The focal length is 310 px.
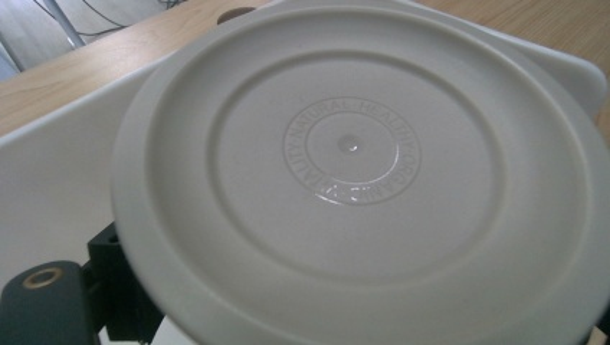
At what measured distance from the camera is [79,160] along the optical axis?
114 mm

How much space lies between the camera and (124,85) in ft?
0.366

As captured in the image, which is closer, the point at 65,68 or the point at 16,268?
the point at 16,268

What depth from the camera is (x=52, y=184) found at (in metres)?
0.112

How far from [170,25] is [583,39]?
381 millimetres

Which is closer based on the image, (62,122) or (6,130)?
(62,122)

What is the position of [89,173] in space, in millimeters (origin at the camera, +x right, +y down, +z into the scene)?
(-83, 0, 119)

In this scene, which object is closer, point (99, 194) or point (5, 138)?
point (5, 138)

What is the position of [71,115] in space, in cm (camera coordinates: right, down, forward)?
(-7.9, -1.9, 10.5)

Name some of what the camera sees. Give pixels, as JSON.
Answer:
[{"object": "ridged lid", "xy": [353, 164]}]

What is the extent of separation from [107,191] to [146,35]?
251mm

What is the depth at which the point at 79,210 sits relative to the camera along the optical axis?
4.88 inches

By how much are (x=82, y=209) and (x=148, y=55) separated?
21.9 centimetres

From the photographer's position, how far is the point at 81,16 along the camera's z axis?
1.613m

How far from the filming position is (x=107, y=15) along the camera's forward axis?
1606mm

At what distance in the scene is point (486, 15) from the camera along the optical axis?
0.292 metres

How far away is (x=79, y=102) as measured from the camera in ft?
0.346
